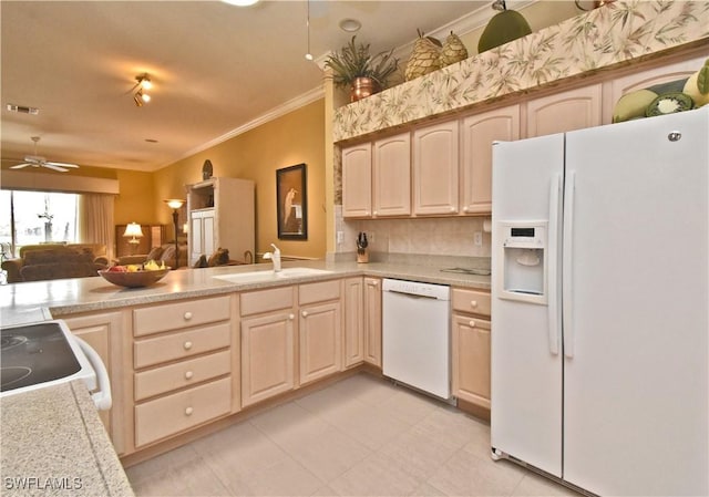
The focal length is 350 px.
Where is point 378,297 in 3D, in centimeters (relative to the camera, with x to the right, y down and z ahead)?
(19, 38, 271)

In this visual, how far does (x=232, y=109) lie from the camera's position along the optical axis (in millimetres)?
4586

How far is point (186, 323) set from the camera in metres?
1.87

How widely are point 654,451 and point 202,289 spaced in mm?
2170

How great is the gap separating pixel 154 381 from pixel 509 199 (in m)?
2.04

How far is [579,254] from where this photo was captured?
5.05 ft

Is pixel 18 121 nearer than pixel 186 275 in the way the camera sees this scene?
No

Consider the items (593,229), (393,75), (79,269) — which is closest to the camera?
(593,229)

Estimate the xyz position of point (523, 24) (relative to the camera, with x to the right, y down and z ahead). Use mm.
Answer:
(1075, -1424, 2209)

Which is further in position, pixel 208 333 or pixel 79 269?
pixel 79 269

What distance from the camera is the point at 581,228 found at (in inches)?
60.5

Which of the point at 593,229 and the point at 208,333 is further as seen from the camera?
the point at 208,333

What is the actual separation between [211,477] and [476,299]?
67.7 inches

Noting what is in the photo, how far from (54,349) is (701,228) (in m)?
2.13

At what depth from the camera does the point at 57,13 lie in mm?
2572

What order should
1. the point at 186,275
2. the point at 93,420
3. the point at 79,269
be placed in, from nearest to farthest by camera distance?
1. the point at 93,420
2. the point at 186,275
3. the point at 79,269

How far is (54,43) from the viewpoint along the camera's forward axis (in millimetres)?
2967

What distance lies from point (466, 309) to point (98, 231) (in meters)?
8.84

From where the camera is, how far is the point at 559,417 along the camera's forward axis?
1.60 metres

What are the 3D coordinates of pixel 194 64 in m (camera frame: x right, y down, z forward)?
(-1.55, -1.78, 3.36)

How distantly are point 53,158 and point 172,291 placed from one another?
7964 millimetres

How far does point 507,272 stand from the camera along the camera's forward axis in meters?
1.79

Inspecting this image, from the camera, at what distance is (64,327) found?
110 cm
